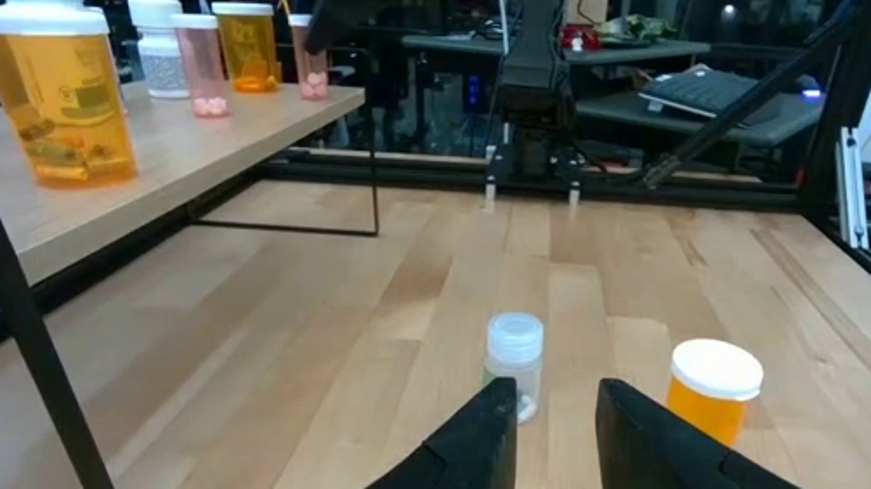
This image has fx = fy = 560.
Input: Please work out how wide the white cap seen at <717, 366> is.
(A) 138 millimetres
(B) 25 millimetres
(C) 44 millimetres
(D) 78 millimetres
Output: (C)
